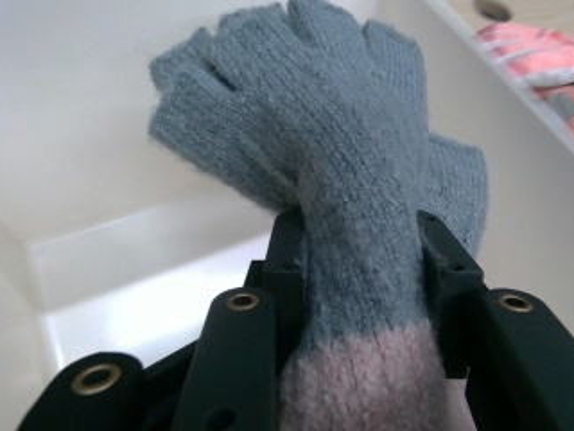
Looking at the spot at pixel [182, 94] and the spot at pixel [112, 149], what sits nearer the lens is the spot at pixel [182, 94].
In this photo, of the spot at pixel [34, 232] and the spot at pixel [379, 279], the more distant one is the spot at pixel [34, 232].
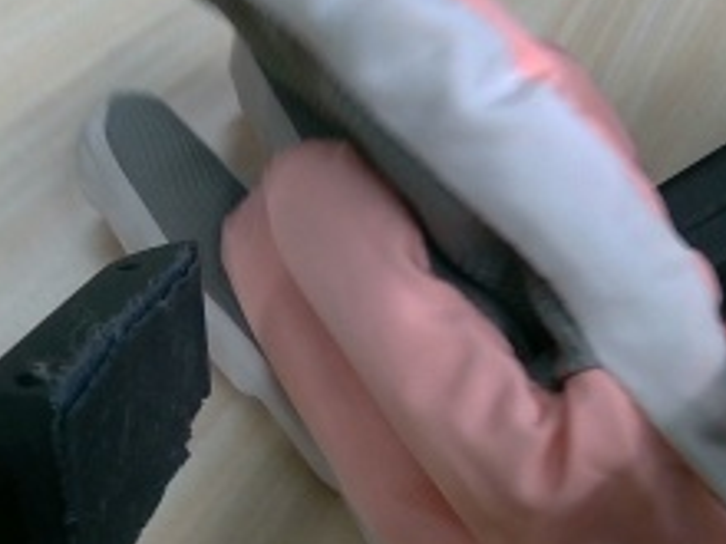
Looking at the spot at pixel [519, 153] and the spot at pixel [199, 499], what sits nearer the lens is the spot at pixel [519, 153].
In this photo, of the spot at pixel [542, 245] and the spot at pixel [252, 285], the more distant one is the spot at pixel [252, 285].
